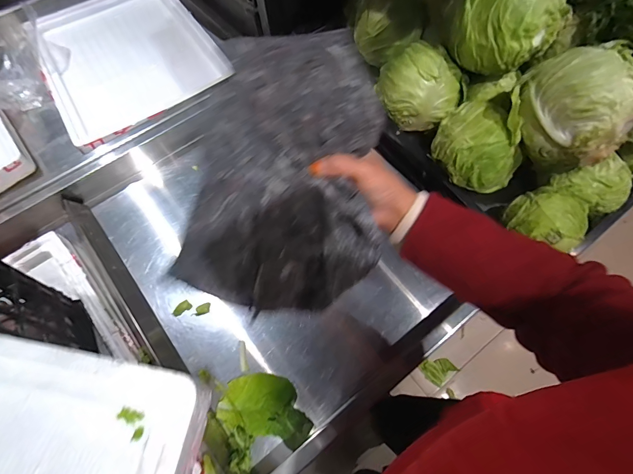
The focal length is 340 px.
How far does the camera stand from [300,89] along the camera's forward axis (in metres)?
0.296

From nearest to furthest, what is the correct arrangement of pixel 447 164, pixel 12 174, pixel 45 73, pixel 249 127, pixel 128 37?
pixel 249 127 → pixel 447 164 → pixel 12 174 → pixel 45 73 → pixel 128 37

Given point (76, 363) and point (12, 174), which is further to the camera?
point (12, 174)

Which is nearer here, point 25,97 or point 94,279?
point 94,279

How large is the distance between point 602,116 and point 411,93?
0.312 metres

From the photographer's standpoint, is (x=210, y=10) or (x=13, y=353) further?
(x=210, y=10)

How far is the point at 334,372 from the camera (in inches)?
27.66

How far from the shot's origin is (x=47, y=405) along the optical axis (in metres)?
0.267

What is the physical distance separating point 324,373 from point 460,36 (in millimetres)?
712

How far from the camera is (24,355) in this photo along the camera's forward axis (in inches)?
10.61

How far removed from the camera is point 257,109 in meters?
0.308

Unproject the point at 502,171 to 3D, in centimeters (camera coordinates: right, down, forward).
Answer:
(35.2, -12.4, 65.3)

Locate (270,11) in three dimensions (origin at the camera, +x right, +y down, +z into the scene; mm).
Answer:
(-110, -538, 826)

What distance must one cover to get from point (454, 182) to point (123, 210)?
769mm

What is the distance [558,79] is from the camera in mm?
574

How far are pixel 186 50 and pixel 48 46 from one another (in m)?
0.474

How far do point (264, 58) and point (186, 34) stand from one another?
3.124 ft

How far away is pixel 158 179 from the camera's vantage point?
2.821 feet

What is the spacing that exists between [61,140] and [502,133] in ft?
3.732

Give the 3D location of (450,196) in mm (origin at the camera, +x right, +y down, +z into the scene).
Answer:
(276, -83, 708)

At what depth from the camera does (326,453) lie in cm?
118.9

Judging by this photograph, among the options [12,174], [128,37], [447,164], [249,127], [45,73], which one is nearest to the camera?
[249,127]

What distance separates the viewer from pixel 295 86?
0.296 m
